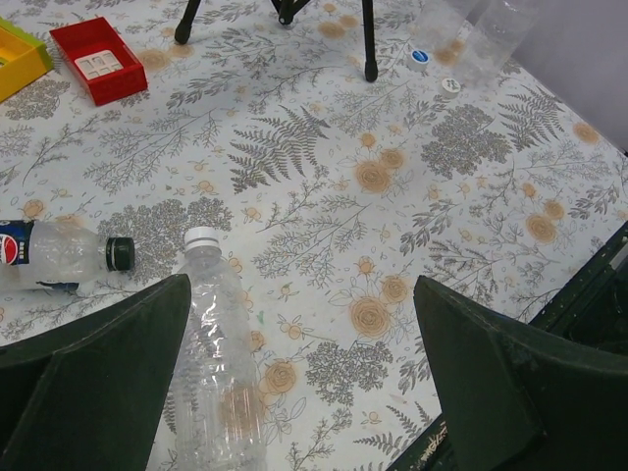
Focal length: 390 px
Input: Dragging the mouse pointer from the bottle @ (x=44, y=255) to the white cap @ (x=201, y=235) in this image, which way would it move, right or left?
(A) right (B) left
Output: (A) right
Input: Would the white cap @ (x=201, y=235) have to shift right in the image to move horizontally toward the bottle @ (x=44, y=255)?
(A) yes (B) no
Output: (B) no
